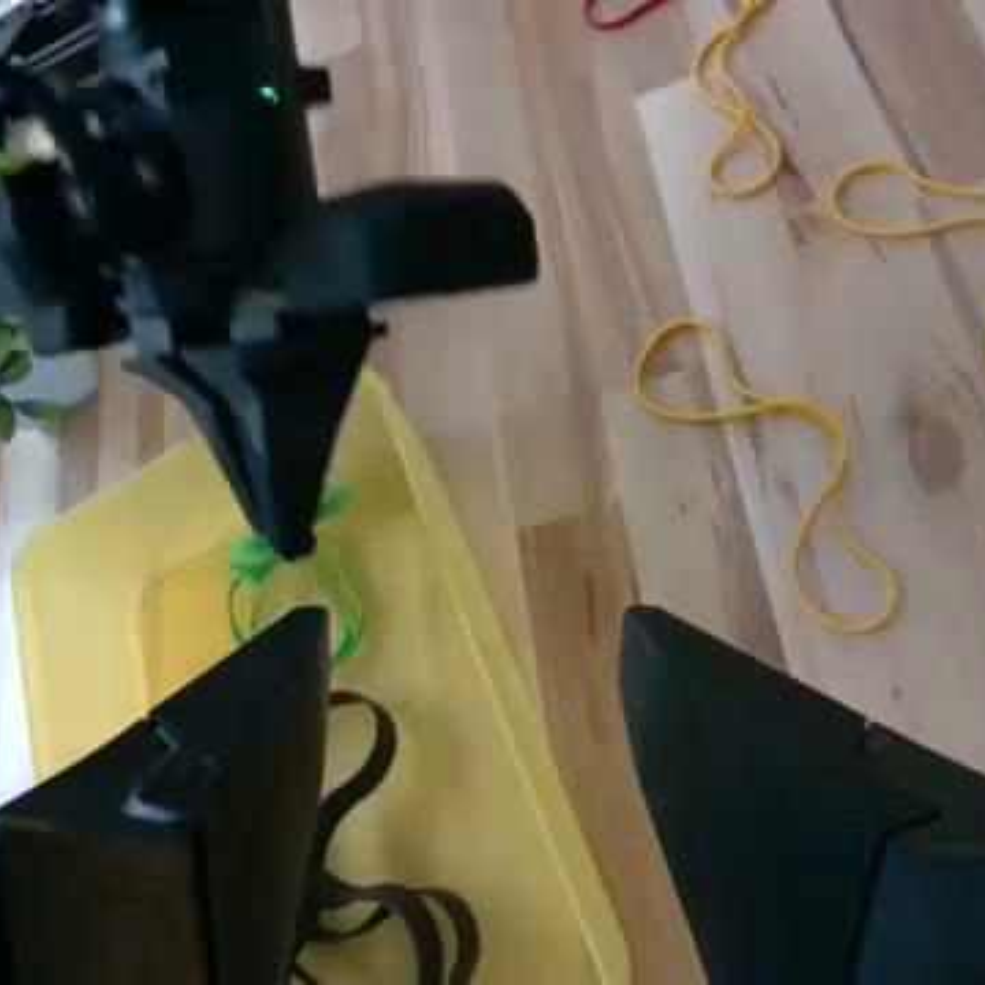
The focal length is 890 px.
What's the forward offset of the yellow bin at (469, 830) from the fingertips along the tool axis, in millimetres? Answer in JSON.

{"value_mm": 174}

